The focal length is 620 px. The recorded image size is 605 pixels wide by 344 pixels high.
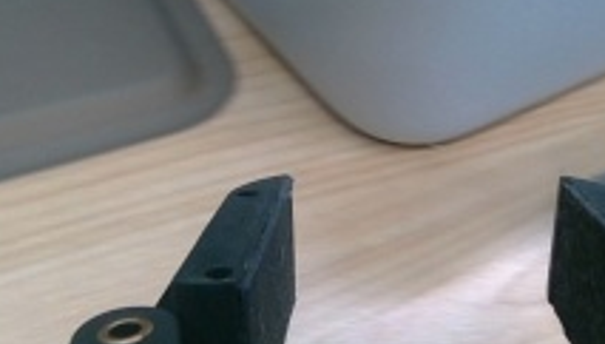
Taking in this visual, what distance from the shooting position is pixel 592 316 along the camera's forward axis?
83 millimetres

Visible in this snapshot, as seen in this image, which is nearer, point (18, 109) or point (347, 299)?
point (347, 299)

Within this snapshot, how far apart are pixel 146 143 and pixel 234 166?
0.03 metres

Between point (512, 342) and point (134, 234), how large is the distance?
94 millimetres

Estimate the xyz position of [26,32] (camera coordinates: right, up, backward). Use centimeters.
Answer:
(-8.6, 4.4, -20.4)

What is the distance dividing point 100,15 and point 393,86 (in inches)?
4.26

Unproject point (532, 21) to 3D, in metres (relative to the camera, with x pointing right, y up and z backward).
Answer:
(0.061, 0.040, -0.159)

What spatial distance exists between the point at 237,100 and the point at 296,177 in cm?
3.6

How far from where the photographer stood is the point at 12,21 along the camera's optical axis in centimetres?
20.8

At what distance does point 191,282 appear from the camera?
0.235 feet

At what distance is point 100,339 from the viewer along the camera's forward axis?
67 mm

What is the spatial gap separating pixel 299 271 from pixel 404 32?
63 millimetres

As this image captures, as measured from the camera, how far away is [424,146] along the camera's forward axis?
179 millimetres

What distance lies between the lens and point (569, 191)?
9.1 cm

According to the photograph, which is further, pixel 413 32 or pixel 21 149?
pixel 21 149

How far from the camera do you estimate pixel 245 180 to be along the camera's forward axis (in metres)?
0.17

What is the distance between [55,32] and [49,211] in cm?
7.4

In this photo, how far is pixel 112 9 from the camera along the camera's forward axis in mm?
216

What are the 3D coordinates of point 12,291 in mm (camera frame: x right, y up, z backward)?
(-64, -27, -142)

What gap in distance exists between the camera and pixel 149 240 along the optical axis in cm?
15.3

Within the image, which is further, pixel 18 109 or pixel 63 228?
pixel 18 109
